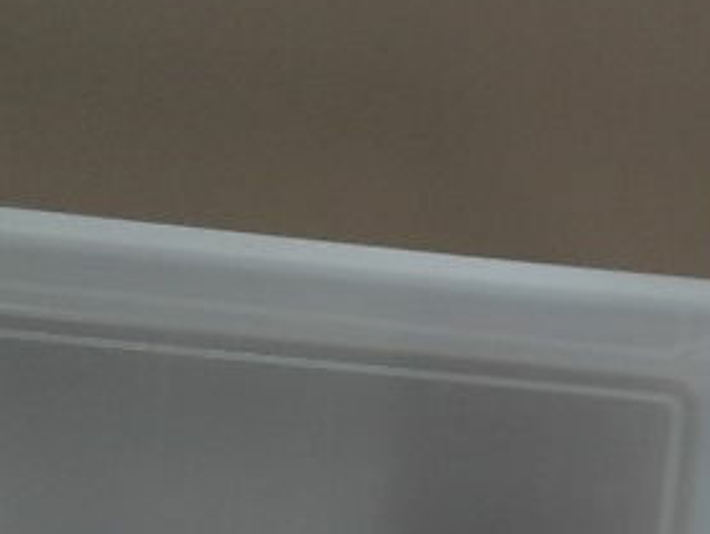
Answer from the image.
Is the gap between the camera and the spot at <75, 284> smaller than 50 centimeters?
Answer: Yes.
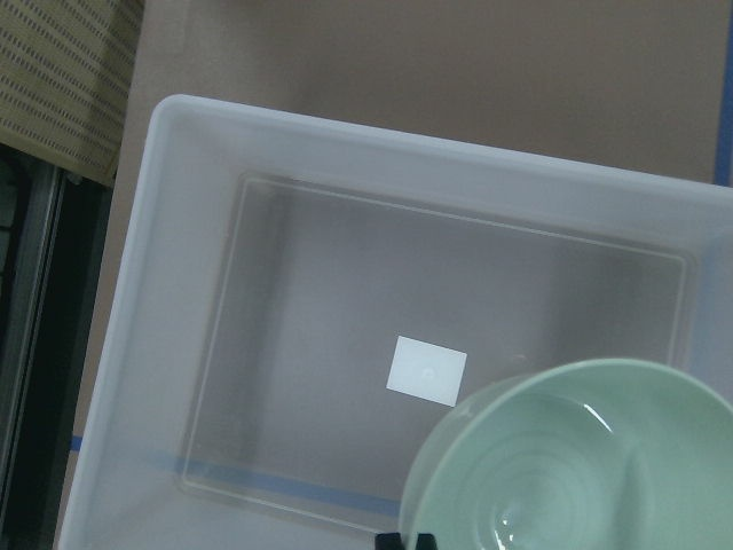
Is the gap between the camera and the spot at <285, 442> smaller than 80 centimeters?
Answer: Yes.
